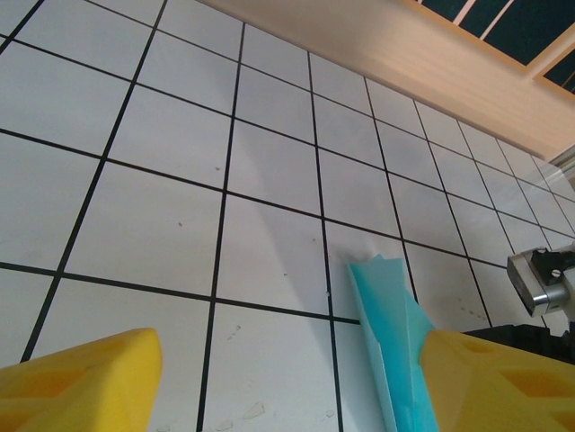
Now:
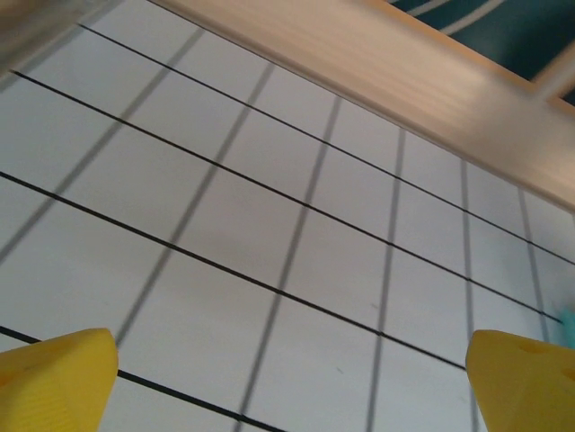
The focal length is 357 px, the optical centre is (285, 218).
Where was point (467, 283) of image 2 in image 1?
[315, 149]
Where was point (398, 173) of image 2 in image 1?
[240, 59]
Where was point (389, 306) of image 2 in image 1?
[234, 168]
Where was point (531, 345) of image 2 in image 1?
on the gripper
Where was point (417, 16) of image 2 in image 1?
out of view
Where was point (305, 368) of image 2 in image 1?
[138, 224]
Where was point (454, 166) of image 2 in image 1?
[299, 56]
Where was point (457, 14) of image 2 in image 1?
out of view
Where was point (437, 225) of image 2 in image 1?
[282, 103]
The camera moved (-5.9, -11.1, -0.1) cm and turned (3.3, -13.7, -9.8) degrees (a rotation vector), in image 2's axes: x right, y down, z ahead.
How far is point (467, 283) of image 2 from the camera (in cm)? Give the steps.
Match in image 1: (315, 149)
Lens distortion: small
Without the rotation = (315, 149) rotated by (-3.3, 13.7, 9.8) degrees = (414, 181)
Shift in y = 181 − 283 = -102 px
Pixels from centre = 181 − 218 = -37 px
Depth = (focal length × move down − pixels from centre × move ahead) ÷ shift = (357 × (-11.1) − (-37) × (-0.1)) ÷ (-102) = (-3962.7 − 3.7) ÷ (-102) = -3966.4 ÷ (-102) = 38.9 cm
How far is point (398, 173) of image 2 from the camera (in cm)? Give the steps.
Match in image 1: (240, 59)
Lens distortion: small
Without the rotation = (240, 59) rotated by (-3.3, 13.7, 9.8) degrees = (351, 84)
Shift in y = 84 − 173 = -89 px
Pixels from centre = 84 − 218 = -134 px
Depth = (focal length × move down − pixels from centre × move ahead) ÷ shift = (357 × (-11.1) − (-134) × (-0.1)) ÷ (-89) = (-3962.7 − 13.4) ÷ (-89) = -3976.1 ÷ (-89) = 44.7 cm
